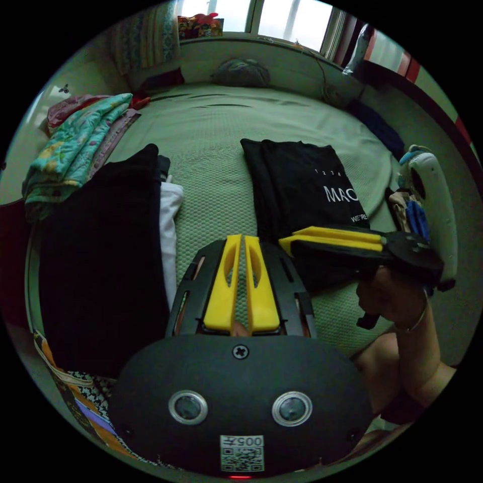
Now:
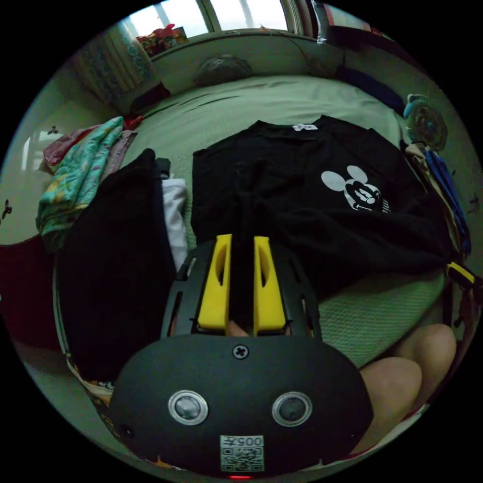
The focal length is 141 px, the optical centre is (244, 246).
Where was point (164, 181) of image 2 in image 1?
[163, 183]
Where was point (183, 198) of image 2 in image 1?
[178, 206]
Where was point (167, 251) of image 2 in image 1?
[158, 257]
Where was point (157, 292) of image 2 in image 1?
[144, 293]
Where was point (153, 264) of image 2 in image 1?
[144, 268]
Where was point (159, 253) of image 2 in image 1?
[150, 257]
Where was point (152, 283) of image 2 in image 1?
[141, 284]
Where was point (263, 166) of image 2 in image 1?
[257, 191]
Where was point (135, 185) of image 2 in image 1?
[135, 183]
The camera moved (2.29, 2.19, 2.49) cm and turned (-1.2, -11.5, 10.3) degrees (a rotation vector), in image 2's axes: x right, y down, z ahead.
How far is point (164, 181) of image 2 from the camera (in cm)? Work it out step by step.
Match in image 1: (163, 183)
Lens distortion: too large to triangulate
Depth by eye ≈ 20.1 cm
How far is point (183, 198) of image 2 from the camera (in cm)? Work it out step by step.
Match in image 1: (178, 206)
Lens distortion: too large to triangulate
Depth by eye ≈ 20.7 cm
